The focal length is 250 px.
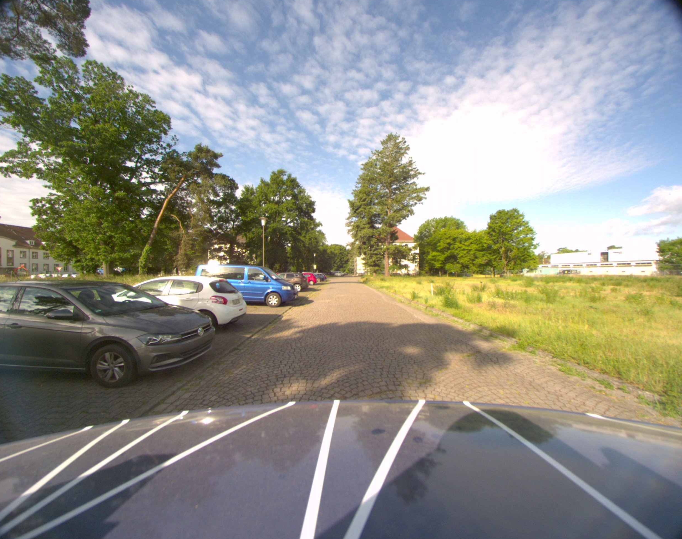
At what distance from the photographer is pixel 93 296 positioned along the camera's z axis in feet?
13.8

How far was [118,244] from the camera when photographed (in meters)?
36.7

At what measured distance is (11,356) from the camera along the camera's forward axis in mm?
3344

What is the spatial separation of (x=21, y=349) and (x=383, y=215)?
159 feet

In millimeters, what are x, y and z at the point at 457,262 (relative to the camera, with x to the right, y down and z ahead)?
(26492, -1651, 57526)

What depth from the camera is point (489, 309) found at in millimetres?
9238

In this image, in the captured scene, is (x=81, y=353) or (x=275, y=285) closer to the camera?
(x=81, y=353)

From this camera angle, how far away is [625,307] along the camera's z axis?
10069 millimetres

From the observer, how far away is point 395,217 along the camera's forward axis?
162 feet

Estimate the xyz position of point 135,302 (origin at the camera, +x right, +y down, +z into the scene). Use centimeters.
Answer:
(-394, 63, 479)

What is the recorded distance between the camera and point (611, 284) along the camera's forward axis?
2397 centimetres

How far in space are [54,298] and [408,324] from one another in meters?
7.92

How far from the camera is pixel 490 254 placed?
47.5 m

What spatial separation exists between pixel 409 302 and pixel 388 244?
131 feet

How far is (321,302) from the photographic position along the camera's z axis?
14.1 m

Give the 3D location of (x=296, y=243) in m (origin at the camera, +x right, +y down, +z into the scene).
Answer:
(-12.30, -7.21, 70.74)

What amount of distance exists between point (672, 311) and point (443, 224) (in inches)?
2628

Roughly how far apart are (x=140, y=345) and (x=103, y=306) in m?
2.40

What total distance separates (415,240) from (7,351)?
3215 inches

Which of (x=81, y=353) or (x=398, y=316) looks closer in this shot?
(x=81, y=353)

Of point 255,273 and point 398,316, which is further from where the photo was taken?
point 255,273

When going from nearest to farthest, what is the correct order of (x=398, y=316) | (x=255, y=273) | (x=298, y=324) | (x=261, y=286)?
(x=298, y=324)
(x=398, y=316)
(x=261, y=286)
(x=255, y=273)

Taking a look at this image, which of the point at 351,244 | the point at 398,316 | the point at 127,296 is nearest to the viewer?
the point at 127,296
